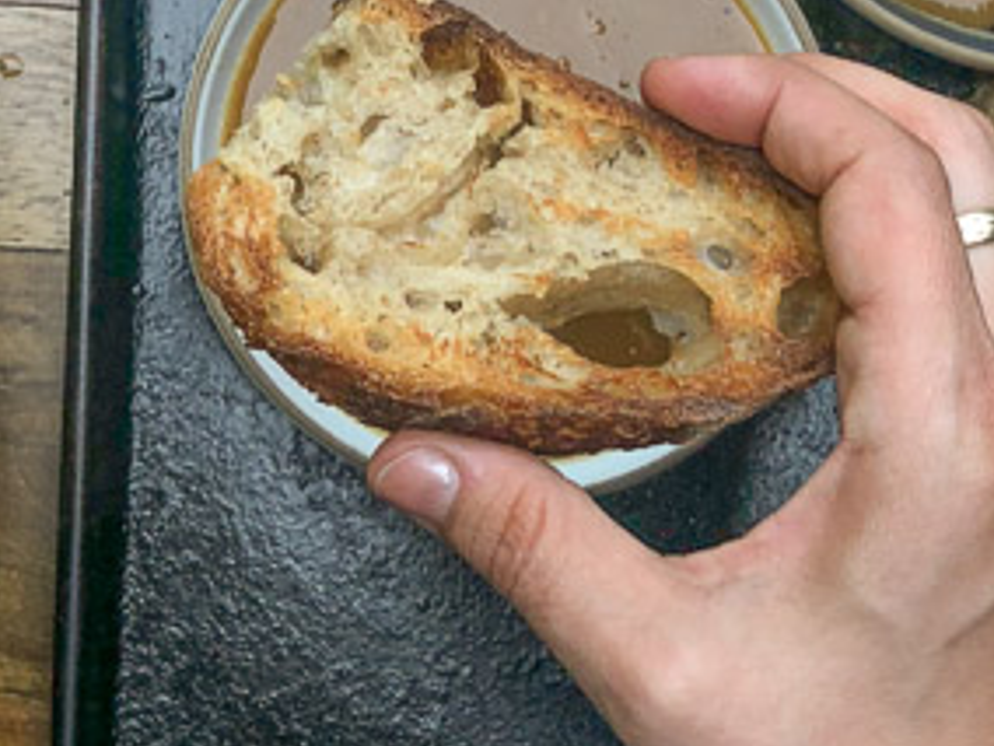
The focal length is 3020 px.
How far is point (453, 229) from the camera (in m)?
0.609
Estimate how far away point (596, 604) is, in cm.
56.1
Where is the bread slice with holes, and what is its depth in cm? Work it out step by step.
Position in the image: (502, 239)
Opposite edges: (215, 155), (831, 344)
Apparent size = √((831 - 215)² + (344 - 155)²) = 644 px
Physical size ≈ 12.9 cm
Distance from the camera = focal length · physical size / apparent size = 3020 · 12.9 / 644 = 60.5 cm
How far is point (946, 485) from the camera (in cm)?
55.4
